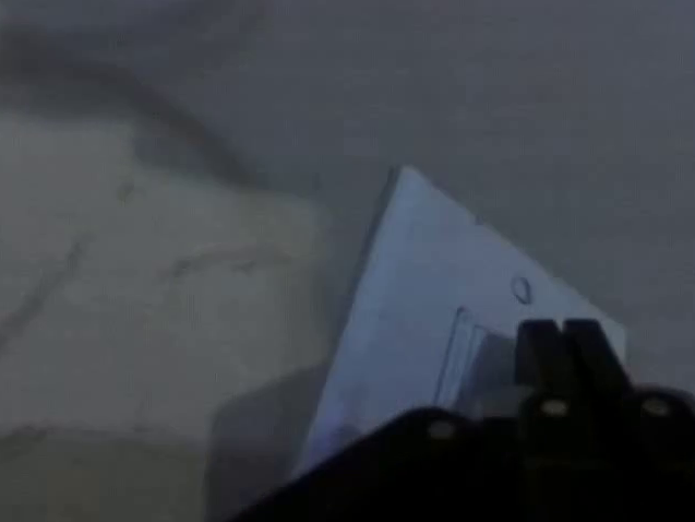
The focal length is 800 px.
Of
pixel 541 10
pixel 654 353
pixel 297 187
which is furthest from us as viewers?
pixel 541 10

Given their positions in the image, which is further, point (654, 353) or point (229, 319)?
point (654, 353)

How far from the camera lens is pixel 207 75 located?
0.18 metres

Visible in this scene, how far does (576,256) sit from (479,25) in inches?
3.04

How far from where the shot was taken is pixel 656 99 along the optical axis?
11.40 inches

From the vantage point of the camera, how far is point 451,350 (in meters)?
0.18

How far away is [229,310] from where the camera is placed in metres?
0.16

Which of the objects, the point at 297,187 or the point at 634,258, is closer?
the point at 297,187

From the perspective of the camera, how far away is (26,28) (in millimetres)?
162

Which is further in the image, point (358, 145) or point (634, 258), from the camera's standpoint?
point (634, 258)

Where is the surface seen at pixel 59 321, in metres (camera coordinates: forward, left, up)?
(0.142, 0.049, -0.011)

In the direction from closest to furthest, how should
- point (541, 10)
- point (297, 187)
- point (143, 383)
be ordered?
point (143, 383) → point (297, 187) → point (541, 10)

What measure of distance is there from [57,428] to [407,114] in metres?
0.12

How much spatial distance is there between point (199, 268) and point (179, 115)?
0.114 ft

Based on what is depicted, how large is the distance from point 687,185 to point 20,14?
218 mm

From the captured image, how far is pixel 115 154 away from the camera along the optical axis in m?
0.16

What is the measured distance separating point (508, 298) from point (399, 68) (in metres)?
0.07

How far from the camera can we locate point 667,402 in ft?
0.41

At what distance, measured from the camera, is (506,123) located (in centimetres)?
23.4

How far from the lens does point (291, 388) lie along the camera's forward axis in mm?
160

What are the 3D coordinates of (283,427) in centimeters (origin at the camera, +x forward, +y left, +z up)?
(15.5, 1.2, -3.2)

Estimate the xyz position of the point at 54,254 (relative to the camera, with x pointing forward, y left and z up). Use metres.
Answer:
(0.146, 0.051, 0.001)
